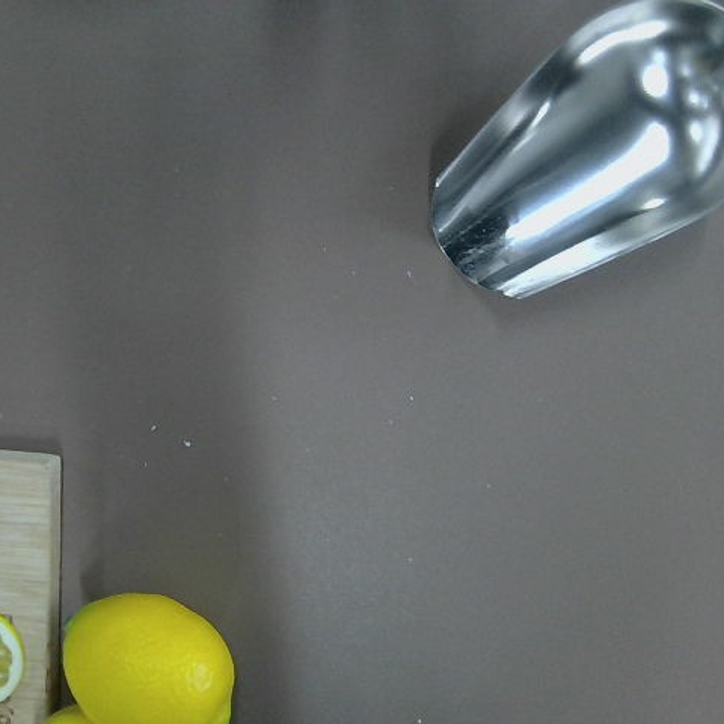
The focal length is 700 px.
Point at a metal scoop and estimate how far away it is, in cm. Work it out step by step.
Location: (608, 145)
Edge pixels: (549, 58), (701, 218)
Size in pixels = sqrt((701 - 549)**2 + (218 - 58)**2) = 221 px
True size ~ 9.8 cm
Distance = focal length * true size / size in pixels = 700 * 9.8 / 221 = 31.0 cm
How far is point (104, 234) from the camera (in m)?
0.352
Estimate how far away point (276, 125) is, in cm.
34.1
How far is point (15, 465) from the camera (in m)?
0.354
